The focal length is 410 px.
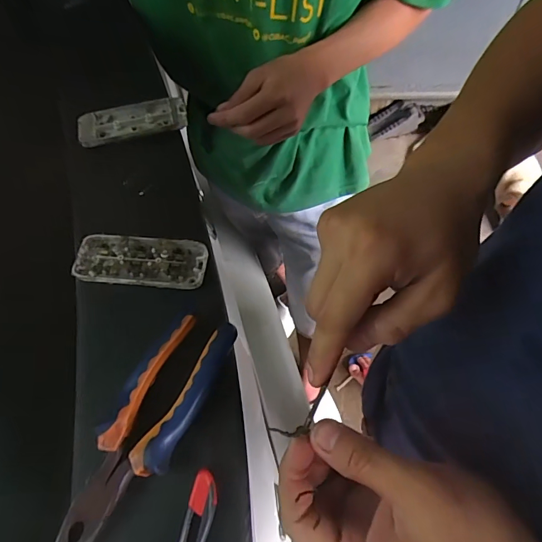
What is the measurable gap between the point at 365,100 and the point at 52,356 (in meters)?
0.603

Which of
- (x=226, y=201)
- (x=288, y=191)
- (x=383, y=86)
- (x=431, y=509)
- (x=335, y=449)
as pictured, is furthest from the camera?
(x=383, y=86)

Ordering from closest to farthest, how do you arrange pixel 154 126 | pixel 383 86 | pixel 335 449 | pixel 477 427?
pixel 335 449, pixel 477 427, pixel 154 126, pixel 383 86

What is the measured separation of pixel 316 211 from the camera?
2.382 ft

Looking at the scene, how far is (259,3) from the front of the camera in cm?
47.1

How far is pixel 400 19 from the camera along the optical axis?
20.38 inches

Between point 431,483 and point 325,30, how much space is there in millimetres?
528

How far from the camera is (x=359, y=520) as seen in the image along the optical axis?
0.798 feet

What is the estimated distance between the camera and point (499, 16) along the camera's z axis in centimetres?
146.7

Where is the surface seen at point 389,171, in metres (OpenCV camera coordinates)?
(0.533, -0.448, 1.821)

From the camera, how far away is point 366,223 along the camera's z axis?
0.694ft

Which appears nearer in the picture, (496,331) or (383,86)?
(496,331)

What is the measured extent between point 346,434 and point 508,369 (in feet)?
0.346

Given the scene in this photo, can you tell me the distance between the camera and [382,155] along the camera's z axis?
72.05 inches

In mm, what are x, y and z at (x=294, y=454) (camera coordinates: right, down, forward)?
(13, 103, 231)

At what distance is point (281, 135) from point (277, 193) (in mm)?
237

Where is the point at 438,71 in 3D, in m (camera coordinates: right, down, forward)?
(0.693, -0.830, 1.667)

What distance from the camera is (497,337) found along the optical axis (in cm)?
24.8

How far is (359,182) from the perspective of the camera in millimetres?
699

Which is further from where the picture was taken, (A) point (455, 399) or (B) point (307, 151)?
(B) point (307, 151)

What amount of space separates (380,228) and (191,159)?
60.4 centimetres

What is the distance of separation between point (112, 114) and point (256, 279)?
1.755 ft

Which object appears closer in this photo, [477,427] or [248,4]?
[477,427]
